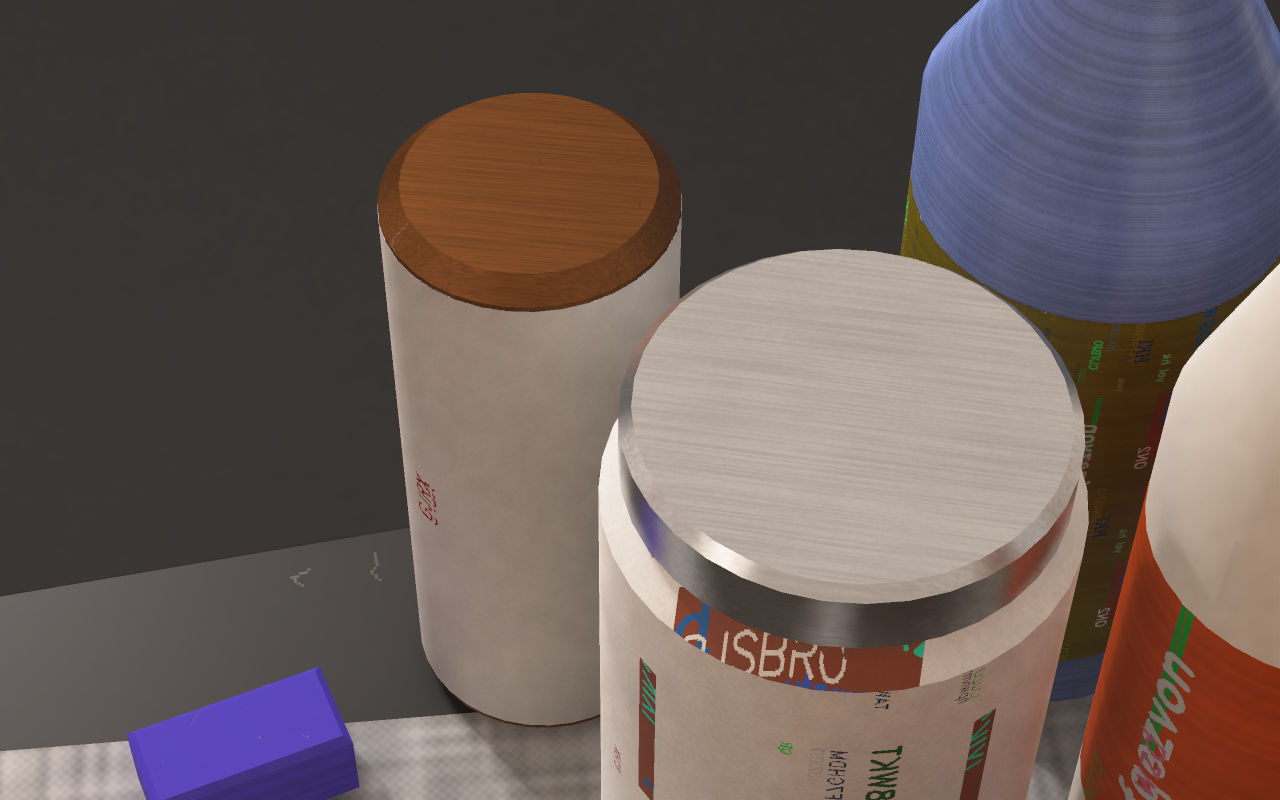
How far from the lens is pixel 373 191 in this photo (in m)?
1.49

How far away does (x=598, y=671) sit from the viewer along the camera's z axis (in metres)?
0.50

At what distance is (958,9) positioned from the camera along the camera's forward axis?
160.5 cm

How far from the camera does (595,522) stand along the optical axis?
0.46 metres

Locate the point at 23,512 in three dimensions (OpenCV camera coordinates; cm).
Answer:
(-33.1, 6.0, 132.7)

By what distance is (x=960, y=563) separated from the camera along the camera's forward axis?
1.170 ft

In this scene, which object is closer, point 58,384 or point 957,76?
point 957,76

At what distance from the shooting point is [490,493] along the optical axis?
0.45 m

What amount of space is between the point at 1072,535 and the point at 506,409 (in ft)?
0.34

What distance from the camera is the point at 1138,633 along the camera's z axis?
1.351 ft

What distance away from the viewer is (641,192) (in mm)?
426

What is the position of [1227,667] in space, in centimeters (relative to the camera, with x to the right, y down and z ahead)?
(9.3, 4.2, 39.1)

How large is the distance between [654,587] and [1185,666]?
9.0 cm

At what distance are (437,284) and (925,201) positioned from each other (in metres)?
0.09

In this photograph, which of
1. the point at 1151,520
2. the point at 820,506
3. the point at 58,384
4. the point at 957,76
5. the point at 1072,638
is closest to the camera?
the point at 820,506

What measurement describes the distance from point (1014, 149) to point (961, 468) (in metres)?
0.07

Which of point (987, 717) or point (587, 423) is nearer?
point (987, 717)
